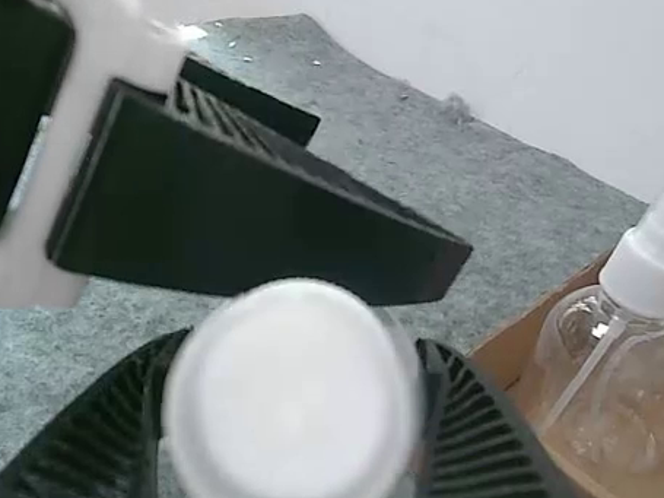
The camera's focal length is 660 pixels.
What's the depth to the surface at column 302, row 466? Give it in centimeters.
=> 9.9
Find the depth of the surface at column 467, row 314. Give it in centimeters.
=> 35.5
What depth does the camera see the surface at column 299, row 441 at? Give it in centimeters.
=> 10.0
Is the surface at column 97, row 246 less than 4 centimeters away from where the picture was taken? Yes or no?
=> no
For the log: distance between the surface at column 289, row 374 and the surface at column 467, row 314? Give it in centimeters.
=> 26.4
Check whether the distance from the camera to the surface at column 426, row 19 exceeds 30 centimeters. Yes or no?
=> yes
